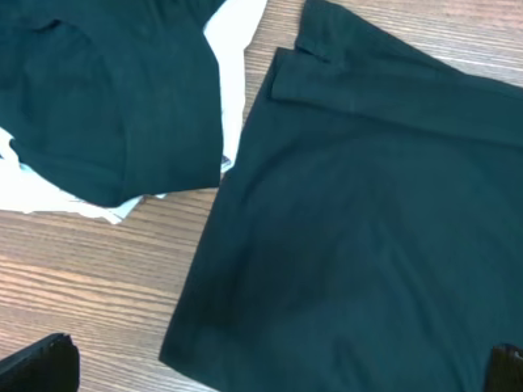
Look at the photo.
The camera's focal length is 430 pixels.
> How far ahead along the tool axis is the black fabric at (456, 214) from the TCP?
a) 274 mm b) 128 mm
a) 274 mm
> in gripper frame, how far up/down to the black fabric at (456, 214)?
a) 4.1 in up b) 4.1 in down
b) 4.1 in down
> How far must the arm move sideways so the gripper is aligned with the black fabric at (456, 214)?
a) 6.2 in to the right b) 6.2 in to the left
a) 6.2 in to the right
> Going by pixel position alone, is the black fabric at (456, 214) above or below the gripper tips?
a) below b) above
b) above
